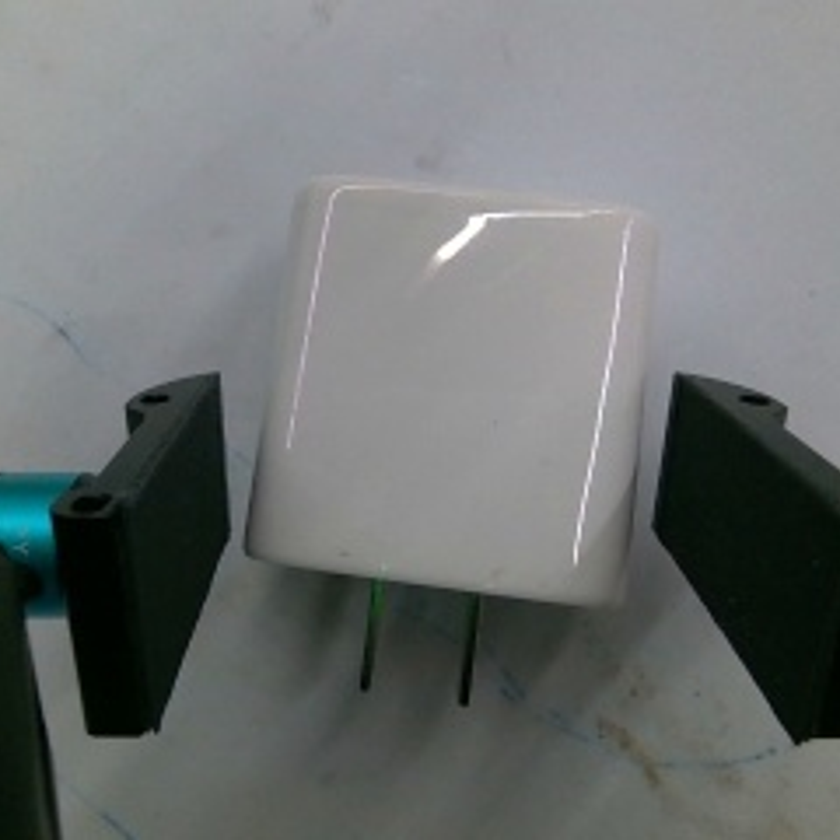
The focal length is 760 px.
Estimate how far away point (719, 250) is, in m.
0.116
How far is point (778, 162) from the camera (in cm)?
11.7
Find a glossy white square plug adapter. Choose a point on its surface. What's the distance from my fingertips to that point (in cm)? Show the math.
Where the fingertips would meet: at (443, 470), depth ≈ 11.4 cm
Glossy white square plug adapter: at (446, 470), depth ≈ 9.4 cm
Ahead = object depth − fingertip depth = 9.4 − 11.4 = -2.0 cm
Right of the fingertips ≈ -0.1 cm
Down from the fingertips ≈ -0.1 cm
Straight-line distance = √(ahead² + right² + down²) = √((-2.0)² + (-0.1)² + (-0.1)²) = 2.0 cm
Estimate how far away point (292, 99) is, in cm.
12.3
